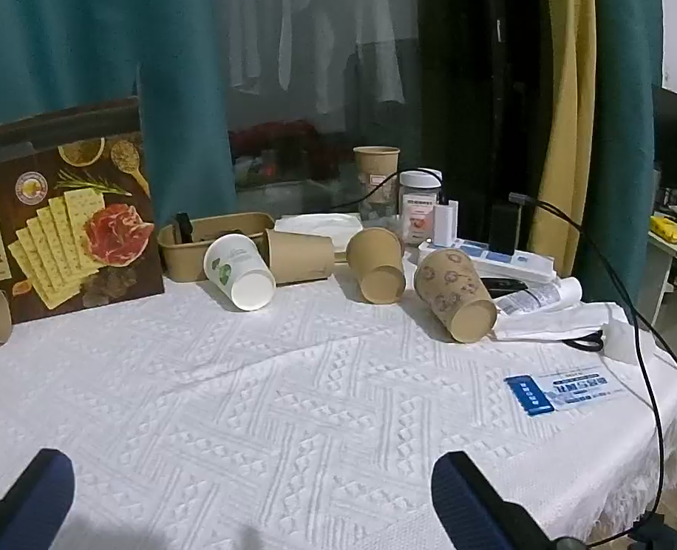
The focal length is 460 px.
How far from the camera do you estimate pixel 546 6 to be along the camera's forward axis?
33.53 inches

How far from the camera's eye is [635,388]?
36.9 centimetres

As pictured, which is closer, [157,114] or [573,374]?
[573,374]

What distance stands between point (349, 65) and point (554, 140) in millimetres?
687

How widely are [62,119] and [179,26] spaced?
20.4cm

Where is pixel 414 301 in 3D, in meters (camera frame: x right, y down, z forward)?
(0.091, 0.031, 0.536)

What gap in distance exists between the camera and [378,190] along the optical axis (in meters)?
0.71

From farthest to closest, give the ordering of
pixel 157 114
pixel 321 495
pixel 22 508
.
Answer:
pixel 157 114, pixel 321 495, pixel 22 508

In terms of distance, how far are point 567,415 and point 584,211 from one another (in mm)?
795

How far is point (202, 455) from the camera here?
0.30 meters

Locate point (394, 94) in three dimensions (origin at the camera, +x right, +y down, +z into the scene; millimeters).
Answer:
(194, -571, 1355)

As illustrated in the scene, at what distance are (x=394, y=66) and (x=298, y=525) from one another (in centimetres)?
137.5

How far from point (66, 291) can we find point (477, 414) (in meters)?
0.49

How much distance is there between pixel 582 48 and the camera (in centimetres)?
81.1

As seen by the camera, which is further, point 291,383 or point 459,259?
point 459,259

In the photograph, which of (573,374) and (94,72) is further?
(94,72)

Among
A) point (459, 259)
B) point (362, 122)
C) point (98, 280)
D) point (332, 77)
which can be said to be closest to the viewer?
point (459, 259)

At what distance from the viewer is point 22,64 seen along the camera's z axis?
472 mm

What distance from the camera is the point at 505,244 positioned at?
60.1 cm

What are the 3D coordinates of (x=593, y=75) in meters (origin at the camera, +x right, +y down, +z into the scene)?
(0.595, -0.455, 0.834)

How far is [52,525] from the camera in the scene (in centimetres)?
7.7

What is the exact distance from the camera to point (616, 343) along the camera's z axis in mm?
415

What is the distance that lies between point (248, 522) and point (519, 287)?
1.404 feet
